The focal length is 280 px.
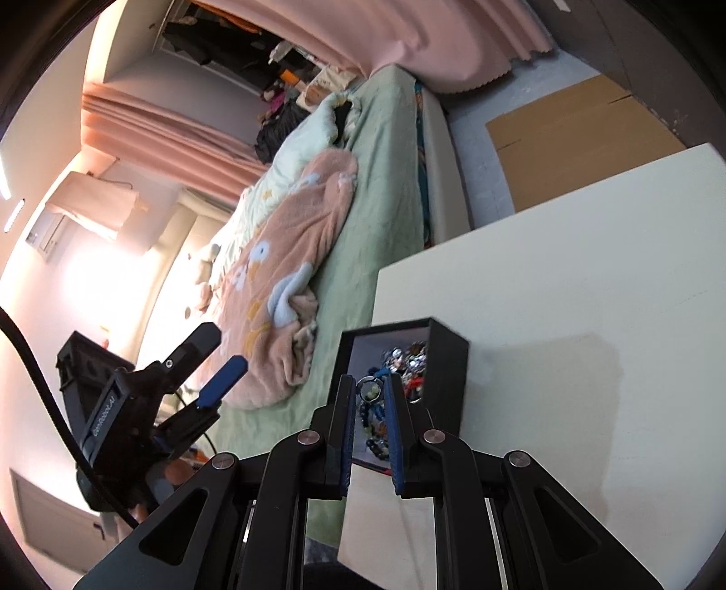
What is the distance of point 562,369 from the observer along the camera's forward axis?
155 millimetres

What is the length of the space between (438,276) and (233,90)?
8.660ft

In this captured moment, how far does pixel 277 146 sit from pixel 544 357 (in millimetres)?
1993

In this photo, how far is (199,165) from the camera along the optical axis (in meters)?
1.606

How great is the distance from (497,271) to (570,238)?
0.073 metres

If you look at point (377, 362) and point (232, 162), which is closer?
point (377, 362)

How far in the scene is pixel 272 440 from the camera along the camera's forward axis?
16.40 inches

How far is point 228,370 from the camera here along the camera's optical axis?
213 millimetres

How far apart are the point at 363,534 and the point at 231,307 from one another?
58.0 cm

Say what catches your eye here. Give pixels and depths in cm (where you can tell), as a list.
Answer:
- box (449, 377): 19.3 cm
- small silver ring (370, 390)

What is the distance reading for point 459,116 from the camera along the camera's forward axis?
109.5cm

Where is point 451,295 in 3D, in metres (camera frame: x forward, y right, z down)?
(0.256, 0.079, -0.016)

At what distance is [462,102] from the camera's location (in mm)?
1121

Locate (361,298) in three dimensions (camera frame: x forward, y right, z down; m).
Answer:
(0.371, -0.008, -0.019)

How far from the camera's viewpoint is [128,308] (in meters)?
1.516

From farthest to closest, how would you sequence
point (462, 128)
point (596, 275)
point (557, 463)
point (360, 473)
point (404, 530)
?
point (462, 128) → point (360, 473) → point (404, 530) → point (596, 275) → point (557, 463)

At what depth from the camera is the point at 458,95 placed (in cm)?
113.0

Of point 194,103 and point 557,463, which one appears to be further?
point 194,103
